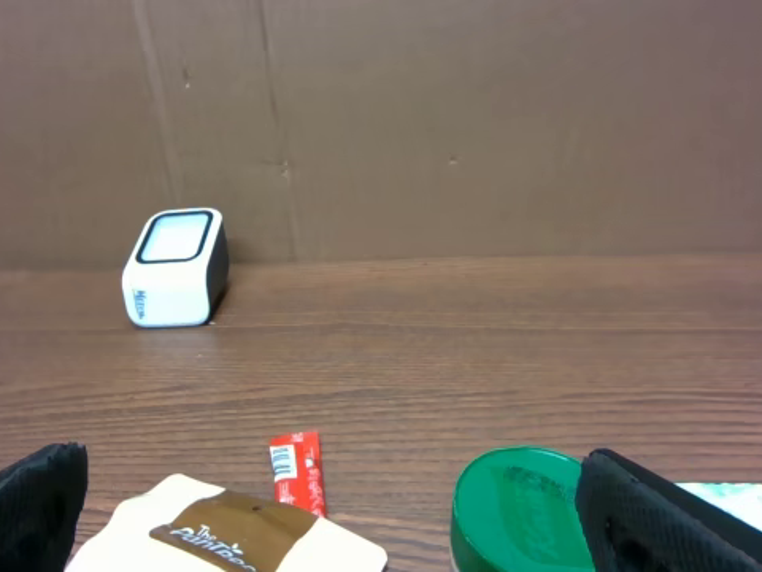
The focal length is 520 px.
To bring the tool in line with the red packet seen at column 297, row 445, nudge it left.
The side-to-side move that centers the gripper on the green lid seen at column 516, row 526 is 2.7in to the right.
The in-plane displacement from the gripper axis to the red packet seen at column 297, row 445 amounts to 1.0in to the left and 6.9in down.
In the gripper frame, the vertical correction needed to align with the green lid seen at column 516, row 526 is 3.5in down.
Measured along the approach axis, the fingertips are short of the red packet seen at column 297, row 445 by 7.9in.
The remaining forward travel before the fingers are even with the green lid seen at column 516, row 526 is 2.5in.
